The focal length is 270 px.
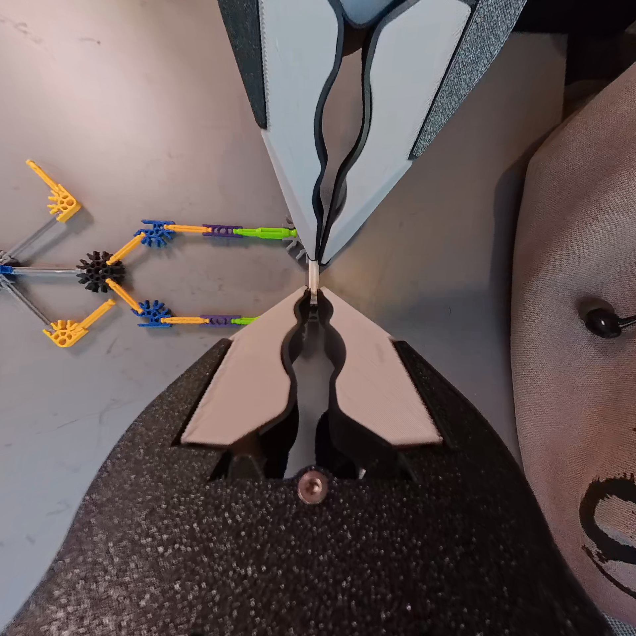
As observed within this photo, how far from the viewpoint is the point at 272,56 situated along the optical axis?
87mm

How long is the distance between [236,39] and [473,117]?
173mm

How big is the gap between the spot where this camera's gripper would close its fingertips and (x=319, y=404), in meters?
0.066

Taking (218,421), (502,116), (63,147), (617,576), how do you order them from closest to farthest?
1. (218,421)
2. (617,576)
3. (63,147)
4. (502,116)

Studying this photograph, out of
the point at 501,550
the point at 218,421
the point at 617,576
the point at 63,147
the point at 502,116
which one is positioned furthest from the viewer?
the point at 502,116

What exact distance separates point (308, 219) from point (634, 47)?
0.999 ft

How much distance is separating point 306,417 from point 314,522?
0.366ft

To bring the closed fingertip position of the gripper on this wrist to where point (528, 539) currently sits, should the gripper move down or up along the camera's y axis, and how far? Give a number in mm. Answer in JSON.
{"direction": "down", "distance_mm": 55}

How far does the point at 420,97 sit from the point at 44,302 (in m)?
0.205

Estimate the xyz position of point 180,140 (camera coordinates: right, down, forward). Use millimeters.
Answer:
(-83, -108, 162)

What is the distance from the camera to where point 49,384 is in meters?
0.144

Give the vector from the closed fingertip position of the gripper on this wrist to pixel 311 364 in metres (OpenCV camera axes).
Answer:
(-0.004, 0.042, 0.007)

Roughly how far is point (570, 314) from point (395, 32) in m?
0.145

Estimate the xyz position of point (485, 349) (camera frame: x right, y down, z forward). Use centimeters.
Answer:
(10.8, 2.0, 17.2)

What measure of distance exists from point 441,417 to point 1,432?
0.212 metres

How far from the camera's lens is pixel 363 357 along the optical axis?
0.295 feet

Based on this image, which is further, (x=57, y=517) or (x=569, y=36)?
(x=569, y=36)

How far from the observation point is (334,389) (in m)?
0.078

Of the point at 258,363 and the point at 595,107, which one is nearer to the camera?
the point at 258,363

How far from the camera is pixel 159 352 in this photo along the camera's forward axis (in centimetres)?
15.1

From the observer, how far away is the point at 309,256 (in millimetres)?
147

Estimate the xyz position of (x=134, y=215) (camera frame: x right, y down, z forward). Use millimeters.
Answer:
(-107, -60, 156)

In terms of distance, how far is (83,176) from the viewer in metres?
0.154

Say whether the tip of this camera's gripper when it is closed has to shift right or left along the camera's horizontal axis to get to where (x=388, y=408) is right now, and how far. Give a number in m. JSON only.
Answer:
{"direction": "right", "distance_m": 0.019}

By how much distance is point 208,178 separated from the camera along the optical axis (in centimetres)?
16.2

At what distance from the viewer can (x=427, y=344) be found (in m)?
0.168

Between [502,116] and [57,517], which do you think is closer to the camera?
[57,517]
